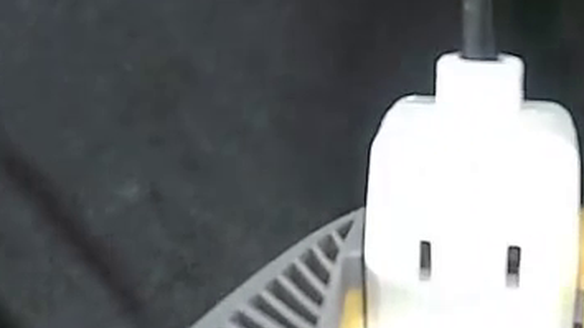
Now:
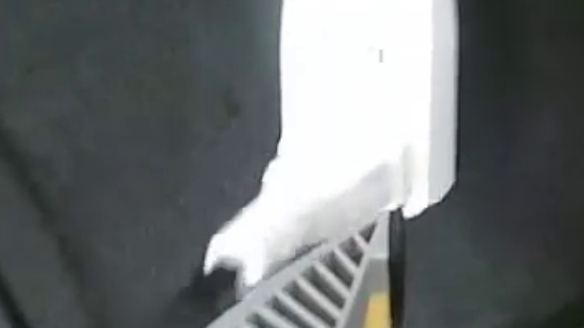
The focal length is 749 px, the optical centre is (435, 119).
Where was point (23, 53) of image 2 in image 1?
[61, 120]
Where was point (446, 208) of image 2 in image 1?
out of view
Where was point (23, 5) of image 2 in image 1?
[54, 58]
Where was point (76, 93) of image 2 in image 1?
[136, 169]
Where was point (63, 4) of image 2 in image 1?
[108, 56]
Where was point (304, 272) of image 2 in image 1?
on the gripper
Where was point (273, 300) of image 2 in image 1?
on the gripper
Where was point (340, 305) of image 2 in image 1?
on the gripper
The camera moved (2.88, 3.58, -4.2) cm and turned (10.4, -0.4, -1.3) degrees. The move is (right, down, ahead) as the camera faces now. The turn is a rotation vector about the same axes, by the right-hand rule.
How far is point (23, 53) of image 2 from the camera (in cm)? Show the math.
In image 1: (61, 120)
Lens distortion: small
Without the rotation = (61, 120) rotated by (-10.4, 0.4, 1.3) degrees = (60, 249)
Parallax in y = 249 - 53 = 196 px
Pixels from centre = 249 - 119 = 130 px
Depth = (focal length * move down - pixels from centre * move ahead) / parallax = (749 * 3.58 - 130 * (-4.2)) / 196 = (2681.42 - (-546)) / 196 = 3227.42 / 196 = 16.5 cm
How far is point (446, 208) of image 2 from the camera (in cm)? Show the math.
In image 1: out of view, so can't triangulate
Estimated depth ~ 16.1 cm
